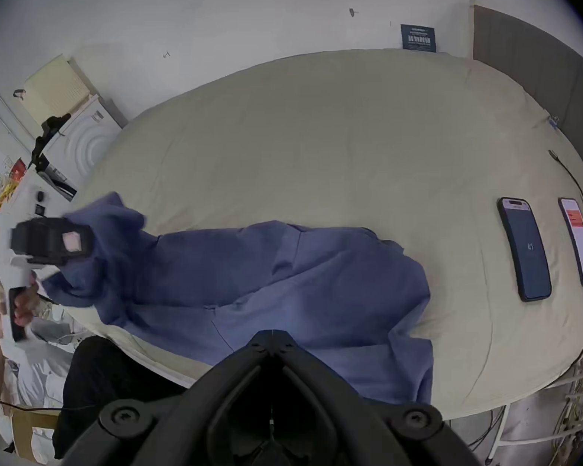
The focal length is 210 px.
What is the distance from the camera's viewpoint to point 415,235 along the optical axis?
0.224 m

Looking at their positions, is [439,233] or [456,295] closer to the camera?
[456,295]

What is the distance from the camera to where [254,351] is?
0.270ft

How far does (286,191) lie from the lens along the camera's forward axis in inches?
11.90

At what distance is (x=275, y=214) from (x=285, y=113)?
0.275m

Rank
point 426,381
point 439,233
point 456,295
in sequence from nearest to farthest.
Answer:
point 426,381 → point 456,295 → point 439,233

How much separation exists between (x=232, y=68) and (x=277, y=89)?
629mm

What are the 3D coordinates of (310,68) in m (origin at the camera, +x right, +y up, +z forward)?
(0.075, 0.560, 0.580)

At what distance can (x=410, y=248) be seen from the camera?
21.9 centimetres

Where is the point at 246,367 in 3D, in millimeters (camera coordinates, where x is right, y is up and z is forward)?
(-17, -53, 71)

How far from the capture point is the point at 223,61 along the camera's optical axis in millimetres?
830

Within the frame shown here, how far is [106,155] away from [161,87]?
544 mm

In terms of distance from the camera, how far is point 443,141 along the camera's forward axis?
0.280 meters

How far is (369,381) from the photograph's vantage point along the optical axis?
0.123 m

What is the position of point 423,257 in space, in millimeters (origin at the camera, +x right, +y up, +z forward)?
(150, -27, 209)

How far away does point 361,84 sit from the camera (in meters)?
0.431

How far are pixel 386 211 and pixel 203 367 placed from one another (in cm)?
29.8

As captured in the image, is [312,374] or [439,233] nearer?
[312,374]

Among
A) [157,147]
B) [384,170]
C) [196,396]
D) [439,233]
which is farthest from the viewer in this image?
[157,147]

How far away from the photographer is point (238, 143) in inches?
15.73

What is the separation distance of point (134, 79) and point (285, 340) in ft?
5.286

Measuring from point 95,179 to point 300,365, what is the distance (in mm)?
1103

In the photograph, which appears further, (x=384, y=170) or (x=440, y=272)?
(x=384, y=170)
